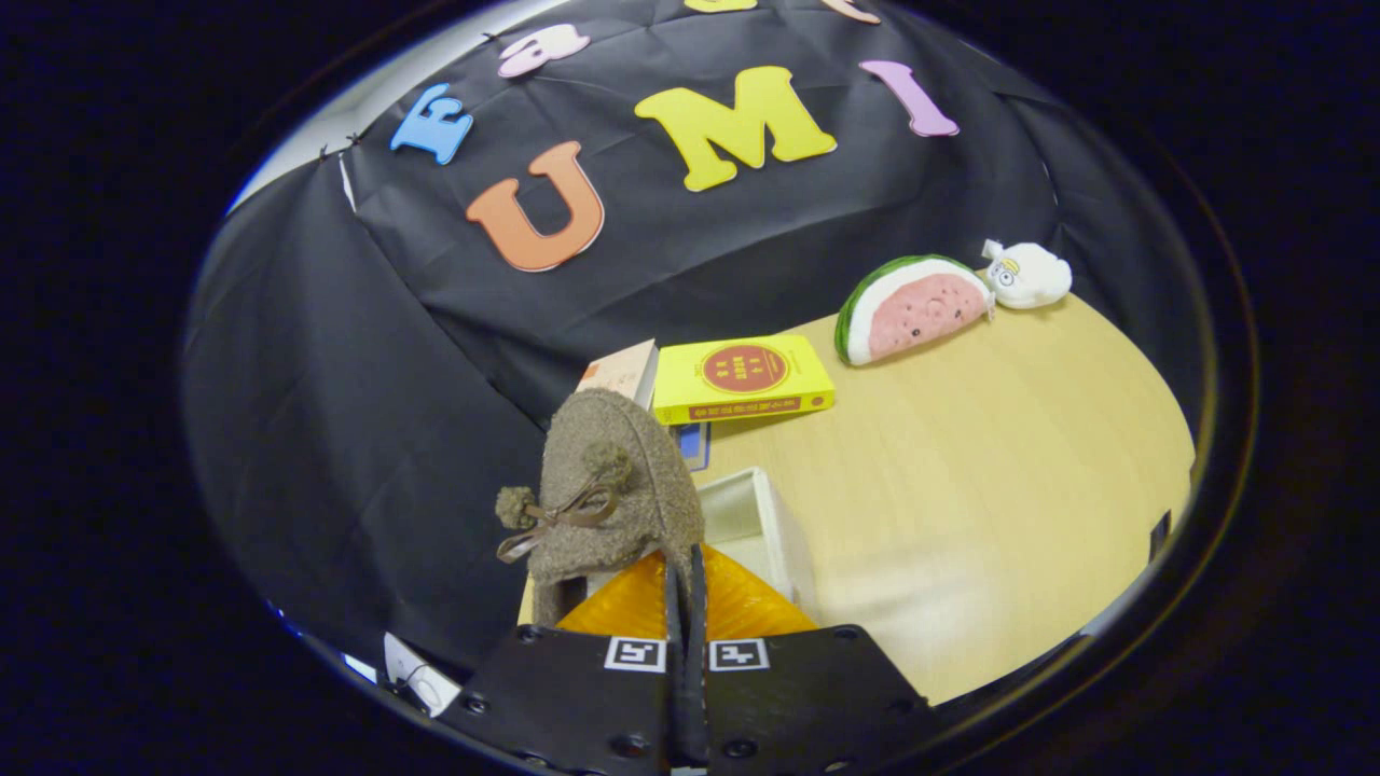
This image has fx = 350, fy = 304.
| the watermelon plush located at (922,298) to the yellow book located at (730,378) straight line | 348 millimetres. |
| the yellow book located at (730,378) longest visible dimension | 270 millimetres. |
